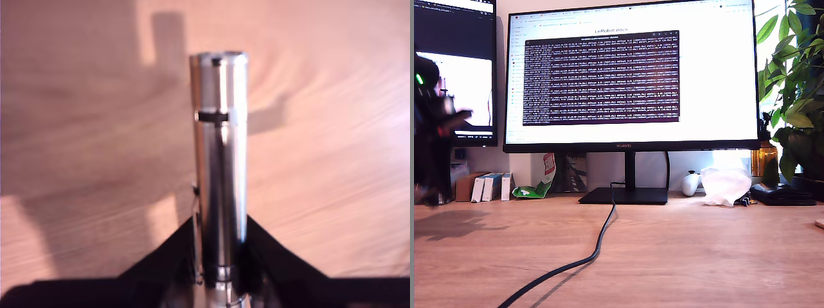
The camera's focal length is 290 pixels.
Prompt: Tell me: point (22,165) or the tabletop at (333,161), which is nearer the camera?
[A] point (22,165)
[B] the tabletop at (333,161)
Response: [A] point (22,165)

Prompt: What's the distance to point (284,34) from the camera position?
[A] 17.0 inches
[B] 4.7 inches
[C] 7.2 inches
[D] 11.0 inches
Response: [C] 7.2 inches

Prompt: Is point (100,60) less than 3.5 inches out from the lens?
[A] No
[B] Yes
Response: [A] No

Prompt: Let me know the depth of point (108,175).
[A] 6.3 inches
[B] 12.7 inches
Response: [A] 6.3 inches

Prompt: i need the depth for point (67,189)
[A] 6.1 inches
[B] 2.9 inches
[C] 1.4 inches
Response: [A] 6.1 inches

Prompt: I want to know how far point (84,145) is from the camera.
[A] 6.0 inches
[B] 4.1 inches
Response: [A] 6.0 inches

